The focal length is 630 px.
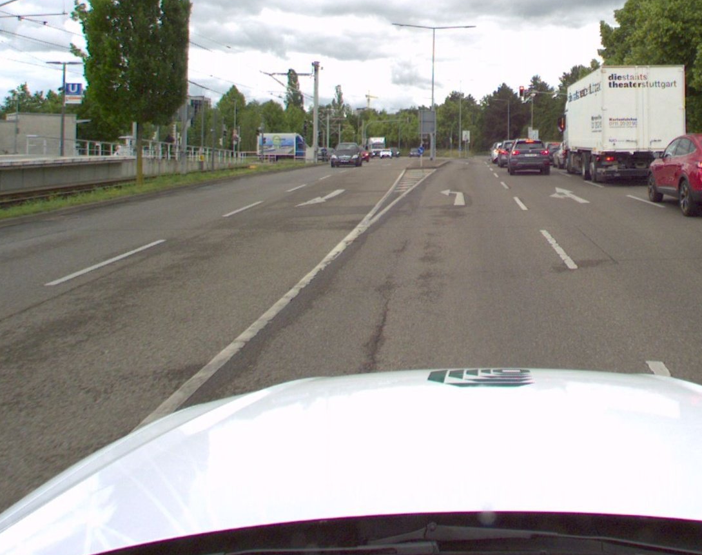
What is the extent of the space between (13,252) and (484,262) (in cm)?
656

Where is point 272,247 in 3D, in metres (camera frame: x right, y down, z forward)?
(-1.06, -0.46, 9.45)

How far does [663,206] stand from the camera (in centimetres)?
1228

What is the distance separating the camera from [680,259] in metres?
7.03

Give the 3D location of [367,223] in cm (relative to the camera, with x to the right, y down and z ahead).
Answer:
(35, -94, 1142)

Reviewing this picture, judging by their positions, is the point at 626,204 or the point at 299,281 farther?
the point at 626,204

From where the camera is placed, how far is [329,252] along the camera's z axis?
8.74m

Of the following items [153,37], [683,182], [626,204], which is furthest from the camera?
[153,37]

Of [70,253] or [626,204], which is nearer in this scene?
[70,253]

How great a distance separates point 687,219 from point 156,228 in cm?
940

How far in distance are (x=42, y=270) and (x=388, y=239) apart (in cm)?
433

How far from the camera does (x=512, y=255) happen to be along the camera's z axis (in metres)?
7.93

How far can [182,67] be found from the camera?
20873 mm

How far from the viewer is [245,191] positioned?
1966 centimetres

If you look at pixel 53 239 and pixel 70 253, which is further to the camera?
pixel 53 239

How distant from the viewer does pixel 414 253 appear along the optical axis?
27.2 ft

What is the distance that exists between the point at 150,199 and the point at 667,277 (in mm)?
14461

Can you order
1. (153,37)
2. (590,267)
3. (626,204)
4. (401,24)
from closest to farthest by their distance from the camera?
(590,267), (626,204), (153,37), (401,24)

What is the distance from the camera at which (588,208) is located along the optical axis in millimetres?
12489

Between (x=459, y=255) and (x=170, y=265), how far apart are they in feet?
11.8

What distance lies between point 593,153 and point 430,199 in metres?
7.68

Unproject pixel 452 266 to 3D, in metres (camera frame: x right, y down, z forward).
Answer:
(1.22, -0.11, 7.44)

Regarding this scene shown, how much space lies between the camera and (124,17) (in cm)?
1929
